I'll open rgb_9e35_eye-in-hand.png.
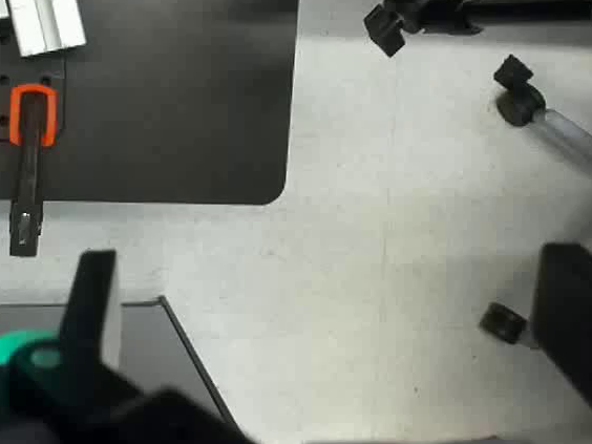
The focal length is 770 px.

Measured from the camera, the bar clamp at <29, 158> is 0.57 m away.
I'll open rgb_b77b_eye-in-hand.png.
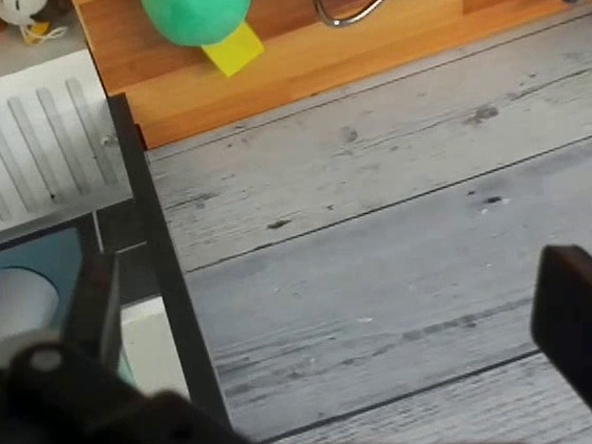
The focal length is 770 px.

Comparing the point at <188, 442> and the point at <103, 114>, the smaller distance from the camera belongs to the point at <188, 442>.
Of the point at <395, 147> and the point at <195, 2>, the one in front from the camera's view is the point at <195, 2>.
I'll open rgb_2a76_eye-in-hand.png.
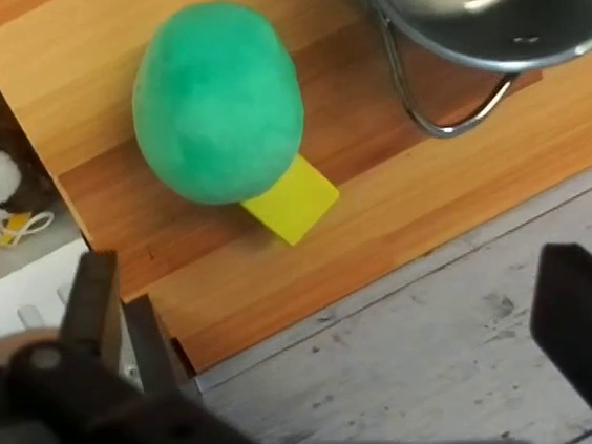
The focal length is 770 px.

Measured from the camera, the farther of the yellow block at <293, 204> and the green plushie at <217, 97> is the yellow block.
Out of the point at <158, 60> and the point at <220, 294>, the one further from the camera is the point at <220, 294>.
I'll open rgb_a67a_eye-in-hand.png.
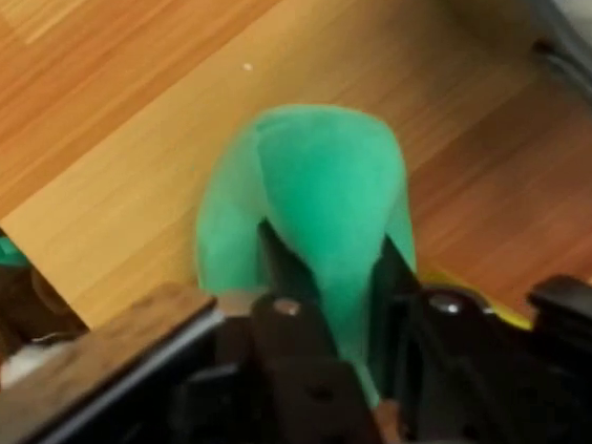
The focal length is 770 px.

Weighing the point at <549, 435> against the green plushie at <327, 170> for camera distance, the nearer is the point at <549, 435>.
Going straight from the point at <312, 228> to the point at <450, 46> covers 0.08 m.
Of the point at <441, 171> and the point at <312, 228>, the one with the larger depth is the point at <441, 171>.
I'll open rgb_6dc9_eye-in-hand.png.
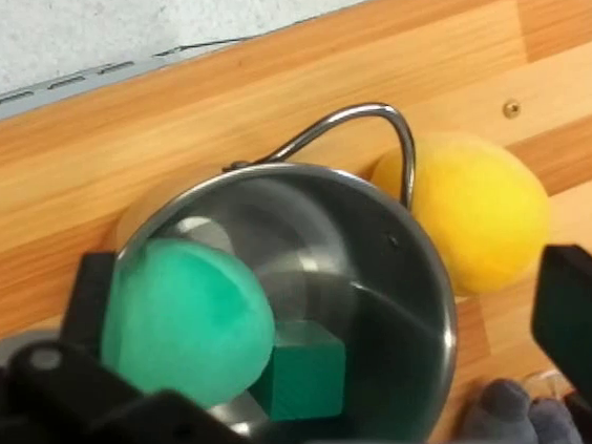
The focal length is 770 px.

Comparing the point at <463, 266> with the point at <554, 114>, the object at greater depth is the point at <554, 114>.
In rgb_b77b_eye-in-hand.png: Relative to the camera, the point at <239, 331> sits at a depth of 0.37 m.
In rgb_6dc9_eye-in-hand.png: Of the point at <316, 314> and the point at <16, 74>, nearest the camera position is the point at <316, 314>.
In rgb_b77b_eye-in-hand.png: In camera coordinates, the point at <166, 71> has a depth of 0.46 m.
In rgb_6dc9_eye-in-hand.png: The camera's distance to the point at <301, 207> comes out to 0.28 m.
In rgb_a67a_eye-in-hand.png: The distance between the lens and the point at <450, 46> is 0.21 m.
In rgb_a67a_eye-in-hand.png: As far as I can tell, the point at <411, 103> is 0.21 m from the camera.
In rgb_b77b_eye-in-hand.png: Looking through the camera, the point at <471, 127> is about 0.45 m away.
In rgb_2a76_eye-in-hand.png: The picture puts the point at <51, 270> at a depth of 0.31 m.
